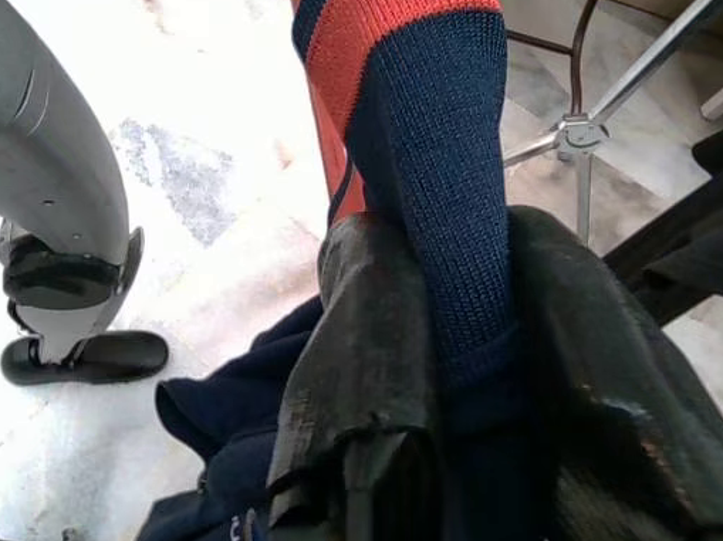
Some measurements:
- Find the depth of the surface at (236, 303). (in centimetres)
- 85.4 centimetres
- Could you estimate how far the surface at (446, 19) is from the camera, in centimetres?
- 7.0 centimetres
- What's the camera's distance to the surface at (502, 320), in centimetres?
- 7.0 centimetres
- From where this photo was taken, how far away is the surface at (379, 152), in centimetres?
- 7.6 centimetres
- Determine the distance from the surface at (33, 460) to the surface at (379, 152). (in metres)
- 0.776 metres
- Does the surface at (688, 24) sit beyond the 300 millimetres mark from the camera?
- yes
